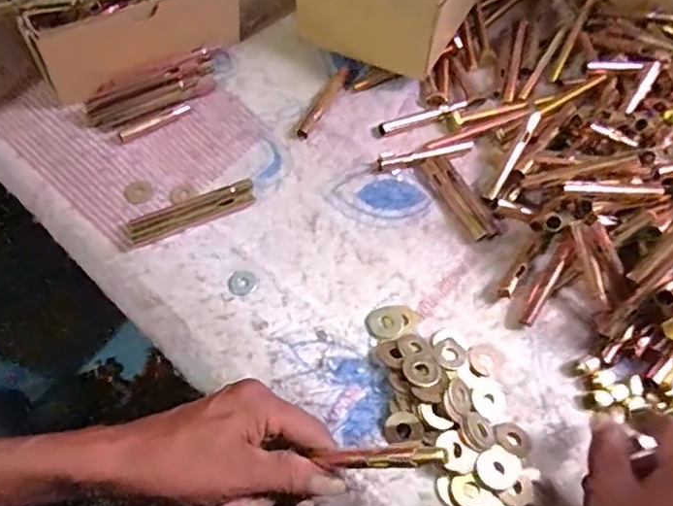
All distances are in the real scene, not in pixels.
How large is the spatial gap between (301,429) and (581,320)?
0.241m

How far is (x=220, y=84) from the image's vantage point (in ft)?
1.690

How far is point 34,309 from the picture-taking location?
27.63 inches

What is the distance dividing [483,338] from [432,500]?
4.88 inches

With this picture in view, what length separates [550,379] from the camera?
16.59 inches

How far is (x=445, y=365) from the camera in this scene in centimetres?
40.8

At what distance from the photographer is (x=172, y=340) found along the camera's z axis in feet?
1.343

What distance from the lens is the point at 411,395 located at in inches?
15.44

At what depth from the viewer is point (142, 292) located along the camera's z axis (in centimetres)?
42.1

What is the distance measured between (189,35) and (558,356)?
0.399m

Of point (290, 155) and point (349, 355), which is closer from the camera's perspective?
point (349, 355)

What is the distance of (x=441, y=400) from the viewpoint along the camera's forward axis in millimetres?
382

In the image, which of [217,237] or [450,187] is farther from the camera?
[450,187]

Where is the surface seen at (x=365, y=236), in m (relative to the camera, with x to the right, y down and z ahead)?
(0.022, -0.013, 0.463)

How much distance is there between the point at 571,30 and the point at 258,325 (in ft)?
1.396

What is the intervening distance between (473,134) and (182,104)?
10.10 inches

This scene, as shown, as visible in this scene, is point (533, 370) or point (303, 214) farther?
point (303, 214)

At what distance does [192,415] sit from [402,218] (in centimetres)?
24.5

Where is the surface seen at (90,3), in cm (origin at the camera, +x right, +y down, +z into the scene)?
(-19.6, -19.8, 44.4)

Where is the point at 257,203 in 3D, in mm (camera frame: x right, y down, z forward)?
(-66, -40, 465)

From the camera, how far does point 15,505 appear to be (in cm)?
27.5
